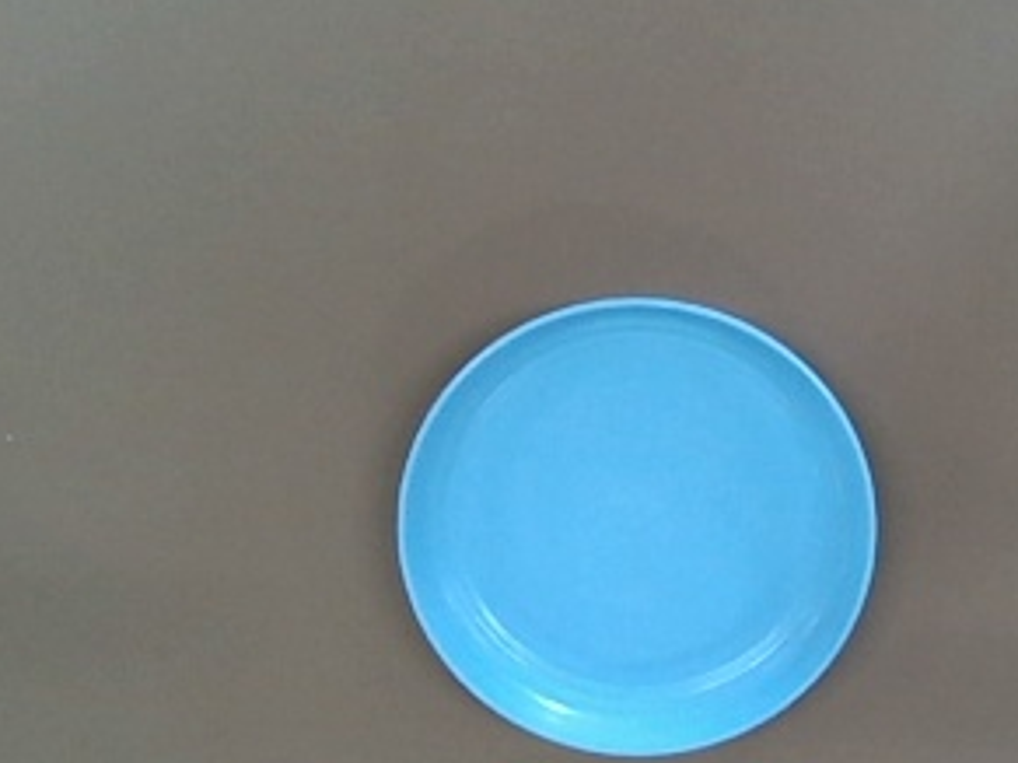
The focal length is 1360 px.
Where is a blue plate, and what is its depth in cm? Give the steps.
Location: (638, 498)
Endpoints: (474, 362), (803, 691)
Size in the image = √((803 - 474)² + (691 - 362)²) = 465 px
True size ≈ 19.9 cm
Depth = focal length × true size / size in the image = 1360 × 19.9 / 465 = 58.2 cm
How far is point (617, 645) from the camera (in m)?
0.593
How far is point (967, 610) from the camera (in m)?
0.593
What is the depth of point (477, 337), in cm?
56.8
